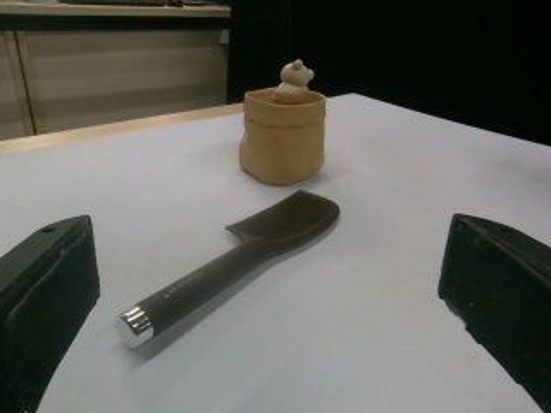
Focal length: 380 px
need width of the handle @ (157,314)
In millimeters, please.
The handle @ (157,314): about 18 mm.
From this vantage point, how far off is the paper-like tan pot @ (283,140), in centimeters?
About 33.0 cm.
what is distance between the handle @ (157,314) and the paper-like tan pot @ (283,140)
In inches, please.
Straight line: 7.9 in.
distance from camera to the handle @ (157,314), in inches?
7.3 in.
